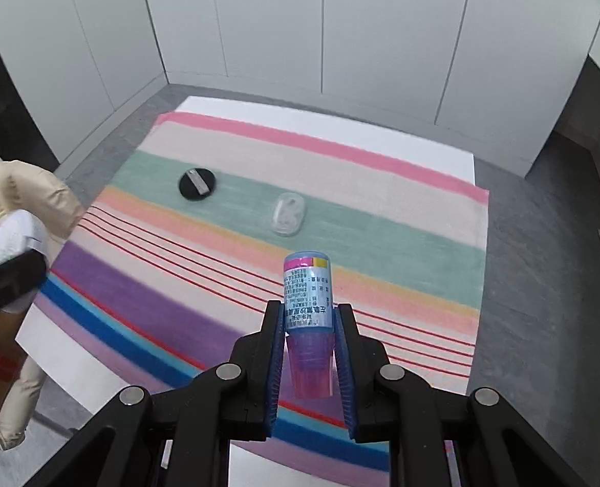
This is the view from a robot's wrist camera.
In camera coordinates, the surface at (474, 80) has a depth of 84.5 cm.
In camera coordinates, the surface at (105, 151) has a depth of 118.8 cm.
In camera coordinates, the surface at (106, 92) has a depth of 113.0 cm.
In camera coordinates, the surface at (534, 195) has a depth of 99.1 cm.
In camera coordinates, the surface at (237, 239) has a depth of 37.7 cm.
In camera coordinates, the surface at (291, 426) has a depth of 26.4 cm.
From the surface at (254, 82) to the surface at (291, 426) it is 136.0 cm.
